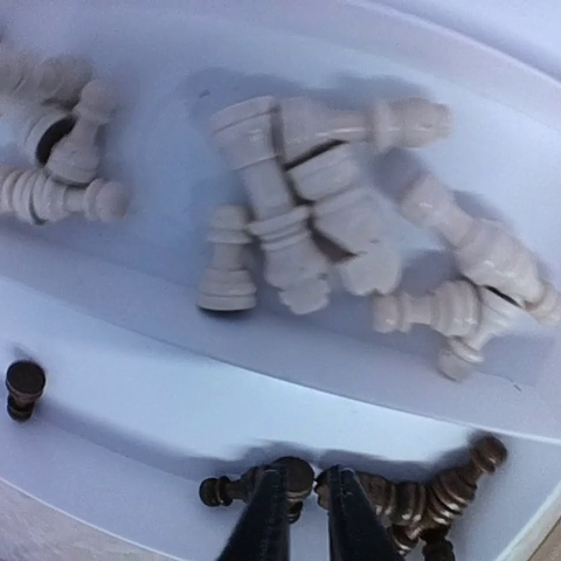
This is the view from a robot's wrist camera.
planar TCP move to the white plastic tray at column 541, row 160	6.7 cm to the right, then 7.3 cm up.
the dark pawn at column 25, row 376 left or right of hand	Left.
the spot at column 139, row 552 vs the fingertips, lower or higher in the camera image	Lower.
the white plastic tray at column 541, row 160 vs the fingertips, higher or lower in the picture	Higher.
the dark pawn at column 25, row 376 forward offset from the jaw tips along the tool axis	3.8 cm.
